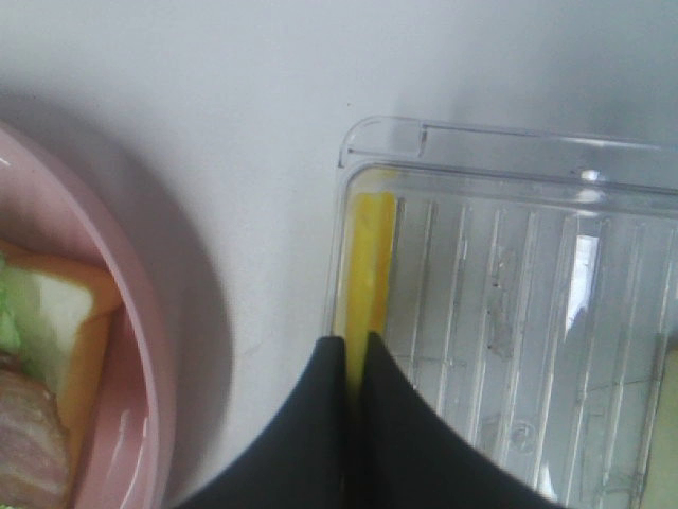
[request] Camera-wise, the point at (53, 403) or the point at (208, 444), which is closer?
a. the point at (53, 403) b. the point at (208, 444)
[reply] a
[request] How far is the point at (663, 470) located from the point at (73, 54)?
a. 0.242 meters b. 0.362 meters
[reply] a
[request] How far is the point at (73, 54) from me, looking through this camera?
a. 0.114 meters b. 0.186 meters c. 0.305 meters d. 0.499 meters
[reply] b
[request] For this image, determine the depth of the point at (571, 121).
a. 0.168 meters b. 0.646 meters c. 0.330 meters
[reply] a
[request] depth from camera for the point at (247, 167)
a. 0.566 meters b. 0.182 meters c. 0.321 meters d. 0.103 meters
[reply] b
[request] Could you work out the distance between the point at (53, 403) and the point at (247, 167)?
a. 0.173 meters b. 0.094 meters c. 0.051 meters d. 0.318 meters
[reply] b
